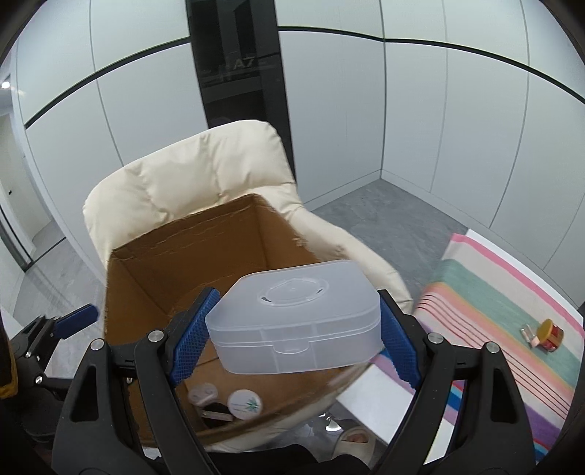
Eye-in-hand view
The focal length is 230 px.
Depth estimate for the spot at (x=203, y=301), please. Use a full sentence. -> Measured from the camera, the spot at (x=203, y=301) is 9.6 cm away.
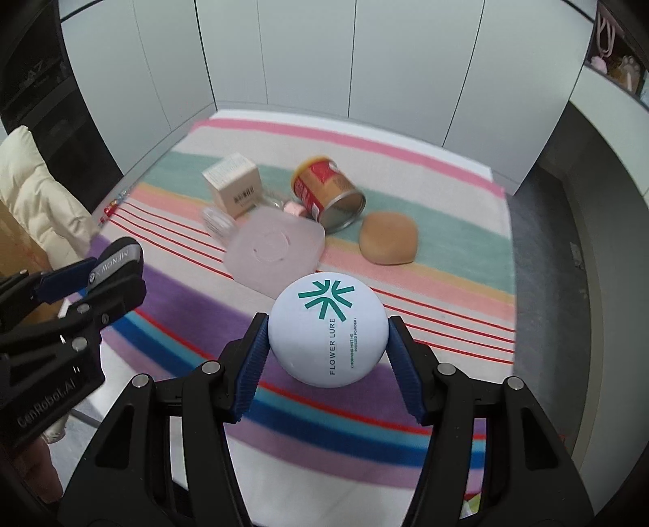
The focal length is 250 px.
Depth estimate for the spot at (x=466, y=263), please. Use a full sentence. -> Measured from the camera, the spot at (x=466, y=263) is 25.1 cm away.
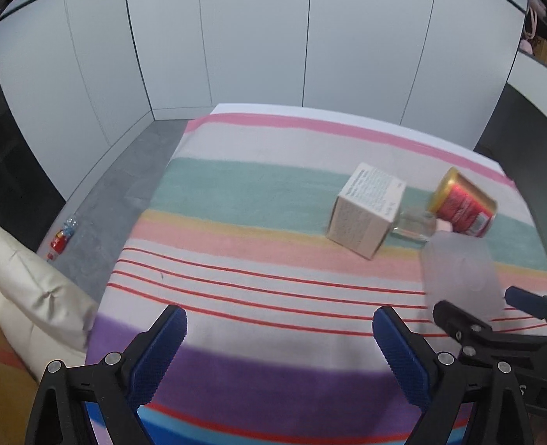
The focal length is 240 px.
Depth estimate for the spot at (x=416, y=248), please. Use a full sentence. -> Measured from the camera, the spot at (x=416, y=248) is 19.3 cm away.
